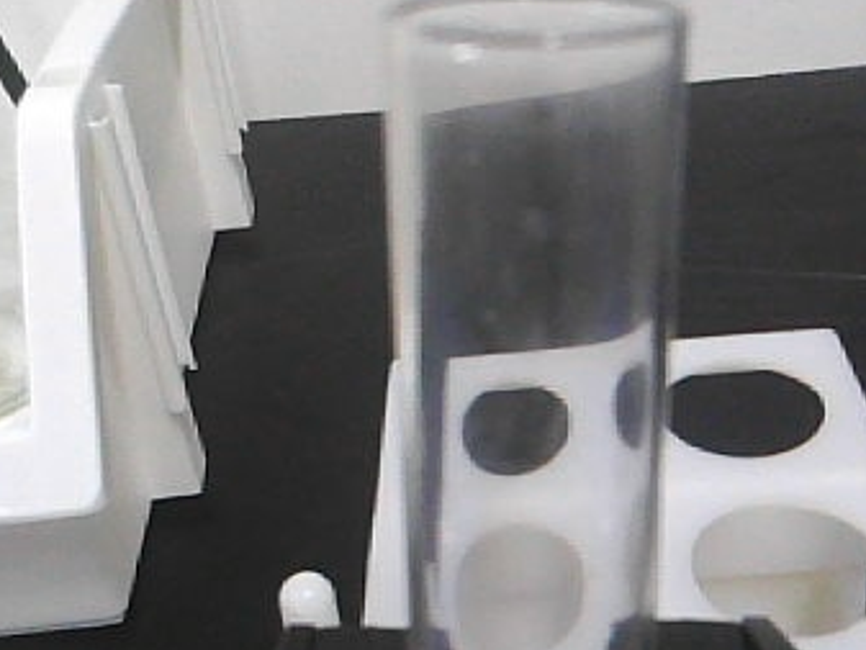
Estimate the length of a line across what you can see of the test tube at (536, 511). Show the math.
Physical size ≈ 1.8 cm
Edge pixels: (406, 508), (655, 514)
Size in pixels = sqrt((655 - 406)^2 + (514 - 508)^2) = 249 px
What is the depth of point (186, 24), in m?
0.38
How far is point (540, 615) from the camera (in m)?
0.09
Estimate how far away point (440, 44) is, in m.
0.08
